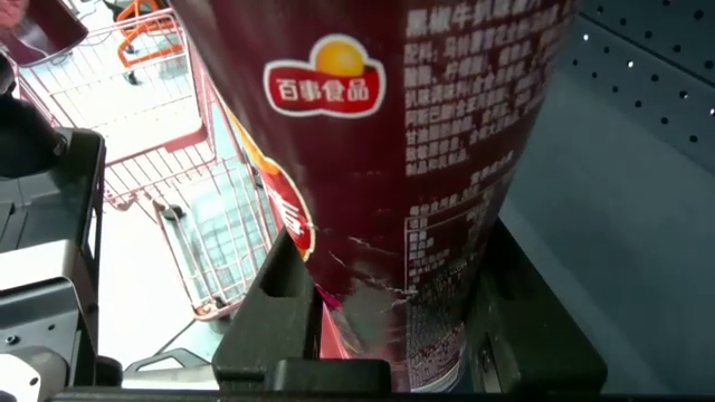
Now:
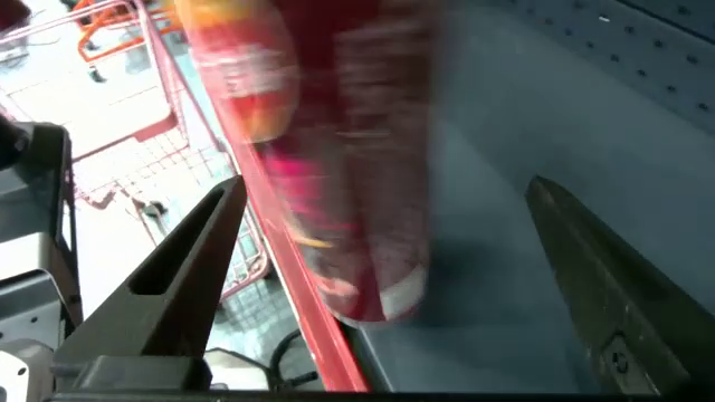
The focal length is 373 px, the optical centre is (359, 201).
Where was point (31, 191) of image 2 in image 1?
[63, 197]
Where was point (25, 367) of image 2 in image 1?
[37, 377]
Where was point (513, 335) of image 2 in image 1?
out of view
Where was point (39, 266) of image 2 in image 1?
[62, 273]
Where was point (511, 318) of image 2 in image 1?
out of view
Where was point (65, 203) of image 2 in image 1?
[93, 211]
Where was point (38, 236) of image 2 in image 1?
[65, 243]
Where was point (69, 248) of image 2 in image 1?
[93, 256]
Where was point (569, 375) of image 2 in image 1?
out of view
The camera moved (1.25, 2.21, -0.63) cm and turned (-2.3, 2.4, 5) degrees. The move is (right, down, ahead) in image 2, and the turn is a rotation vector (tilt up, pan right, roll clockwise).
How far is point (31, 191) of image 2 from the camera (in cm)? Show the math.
Match in image 1: (63, 197)
Lens distortion: small
With the camera's turn undone = (63, 197) rotated by (2.3, -2.4, -5) degrees = (37, 209)
Parallax in y = 209 - 191 = 18 px
Pixels from centre = 209 - 201 = 8 px
Depth = (focal length × move down - pixels from centre × move ahead) / parallax = (373 × 2.21 - 8 × (-0.63)) / 18 = (824.33 - (-5.04)) / 18 = 829.37 / 18 = 46.1 cm
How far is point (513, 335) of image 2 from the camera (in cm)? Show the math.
Match in image 1: out of view, so can't triangulate
Estimated depth ≈ 19.0 cm
